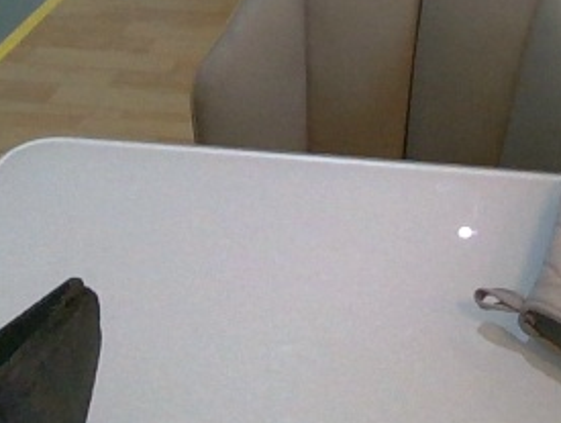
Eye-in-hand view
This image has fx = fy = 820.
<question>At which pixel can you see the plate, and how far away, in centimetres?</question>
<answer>This image doesn't seem to have a plate in it.</answer>
<question>Is pixel x=223, y=45 further back in the scene than pixel x=511, y=227?</question>
<answer>Yes.</answer>
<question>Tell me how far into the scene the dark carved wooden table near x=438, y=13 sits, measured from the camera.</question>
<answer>I can't spot any dark carved wooden table.</answer>
<question>What's the depth of pixel x=396, y=135 in this frame?</question>
<answer>Roughly 92.2 cm.</answer>
